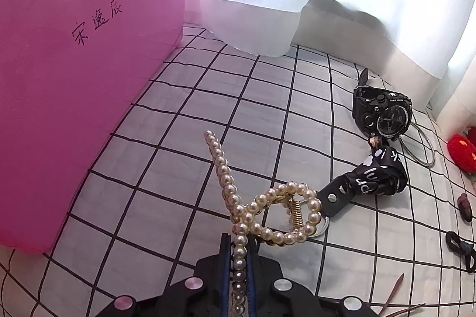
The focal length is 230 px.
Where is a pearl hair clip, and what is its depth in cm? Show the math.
Location: (242, 215)
Endpoints: (232, 229), (322, 217)
Size in the image = sqrt((322 - 232)**2 + (229 - 217)**2) = 91 px
Real size ~ 4.6 cm
Depth = focal length * real size / size in the image = 230 * 4.6 / 91 = 11.6 cm
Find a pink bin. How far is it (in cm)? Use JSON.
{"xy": [85, 50], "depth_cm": 9.4}
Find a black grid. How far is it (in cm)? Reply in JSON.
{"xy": [148, 212], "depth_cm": 14.7}
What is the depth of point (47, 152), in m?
0.098
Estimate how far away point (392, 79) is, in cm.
26.0
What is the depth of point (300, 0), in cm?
19.6
